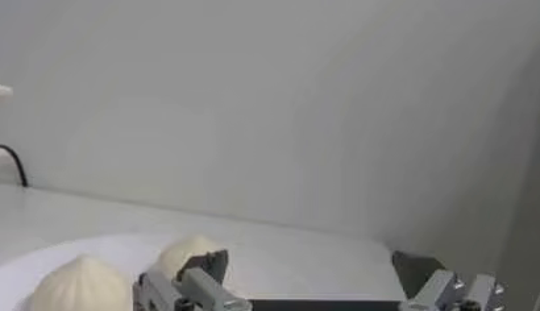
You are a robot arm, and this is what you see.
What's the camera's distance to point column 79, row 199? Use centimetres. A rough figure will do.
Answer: Estimated at 72 cm.
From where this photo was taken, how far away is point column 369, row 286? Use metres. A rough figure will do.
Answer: Around 0.54 m.
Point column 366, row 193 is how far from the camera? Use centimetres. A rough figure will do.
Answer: Estimated at 66 cm.
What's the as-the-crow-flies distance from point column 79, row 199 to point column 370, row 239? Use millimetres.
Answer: Close to 478 mm.
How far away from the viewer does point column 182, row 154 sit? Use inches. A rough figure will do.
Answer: I'd estimate 27 in.
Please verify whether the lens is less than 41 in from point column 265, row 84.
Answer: Yes.
